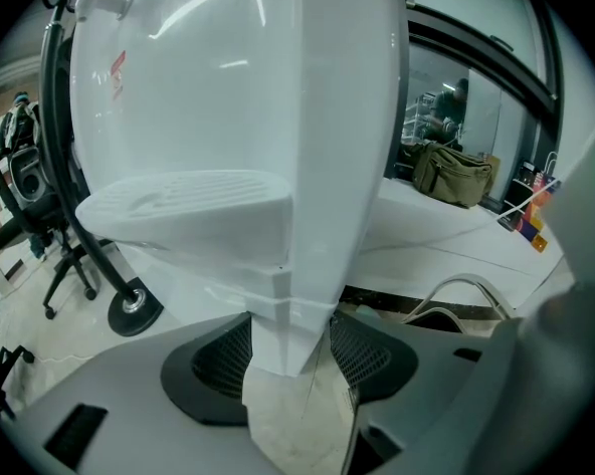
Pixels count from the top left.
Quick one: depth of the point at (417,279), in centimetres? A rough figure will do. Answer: The depth of the point at (417,279) is 37 centimetres.
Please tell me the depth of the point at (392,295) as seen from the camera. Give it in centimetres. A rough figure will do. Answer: From the viewpoint of this photo, the point at (392,295) is 42 centimetres away.
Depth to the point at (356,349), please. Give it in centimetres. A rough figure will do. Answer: Along the camera's viewing axis, the point at (356,349) is 6 centimetres out.
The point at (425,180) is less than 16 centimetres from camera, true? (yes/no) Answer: no
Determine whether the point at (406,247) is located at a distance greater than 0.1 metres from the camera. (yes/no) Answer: yes
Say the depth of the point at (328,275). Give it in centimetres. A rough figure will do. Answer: Along the camera's viewing axis, the point at (328,275) is 6 centimetres out.
